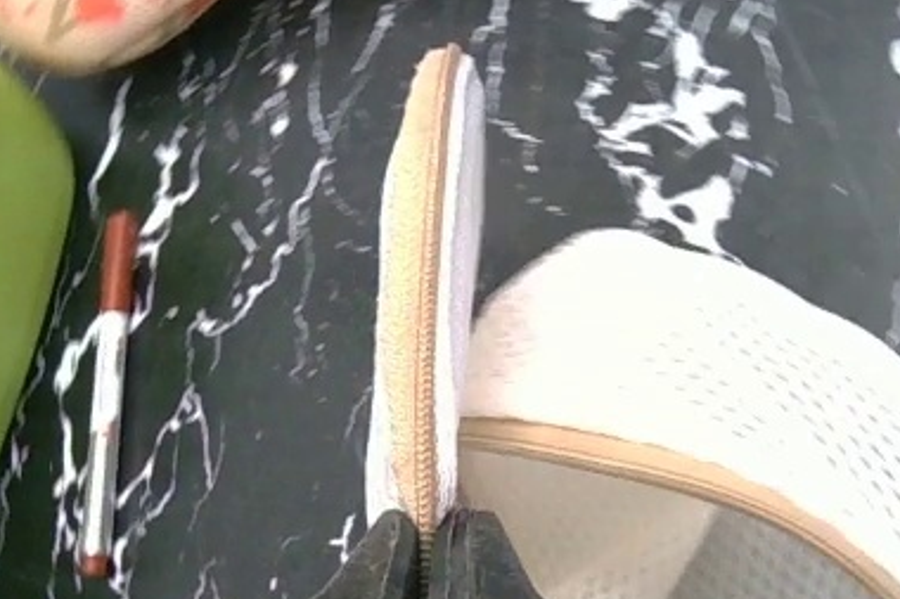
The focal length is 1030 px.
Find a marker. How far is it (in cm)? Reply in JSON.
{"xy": [119, 237], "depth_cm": 40.4}
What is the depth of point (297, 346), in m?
0.360
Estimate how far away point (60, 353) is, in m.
0.417
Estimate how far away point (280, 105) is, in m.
0.390
